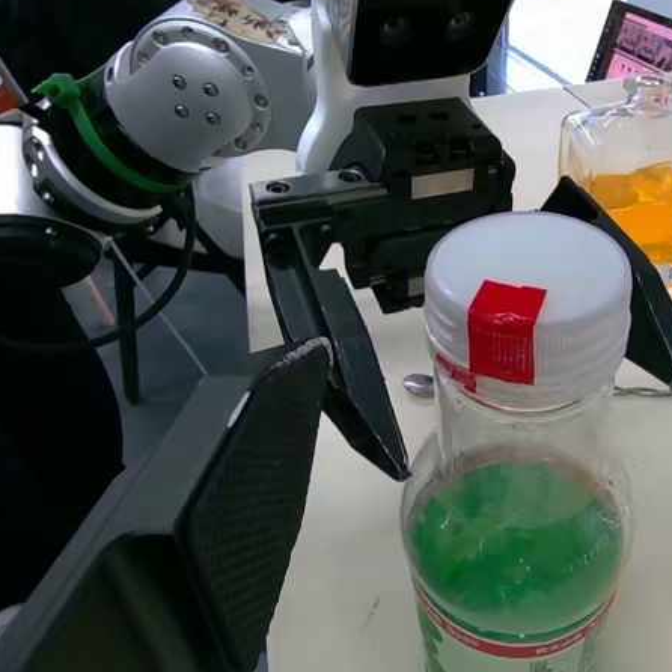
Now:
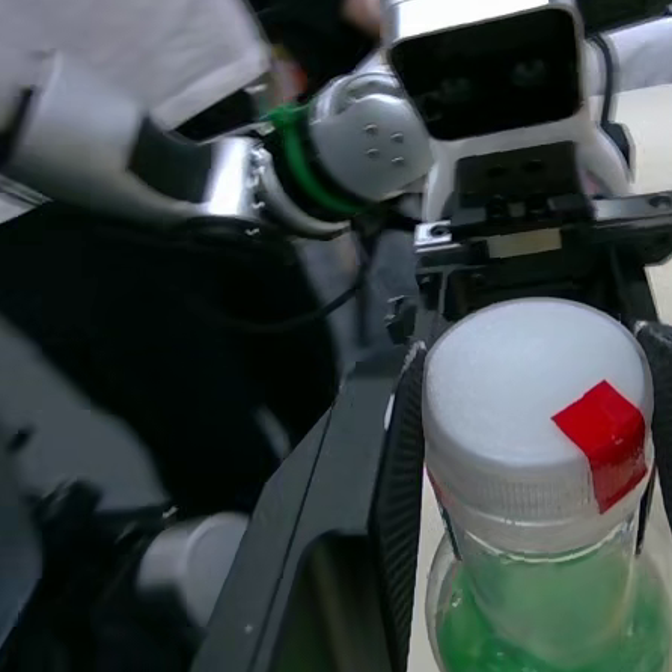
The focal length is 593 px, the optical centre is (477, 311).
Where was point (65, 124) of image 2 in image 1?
out of view
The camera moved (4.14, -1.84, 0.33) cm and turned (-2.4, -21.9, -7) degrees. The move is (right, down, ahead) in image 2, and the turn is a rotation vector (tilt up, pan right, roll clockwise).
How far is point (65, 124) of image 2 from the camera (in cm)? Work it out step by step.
In image 1: out of view, so can't triangulate
Estimated depth ≈ 27.1 cm
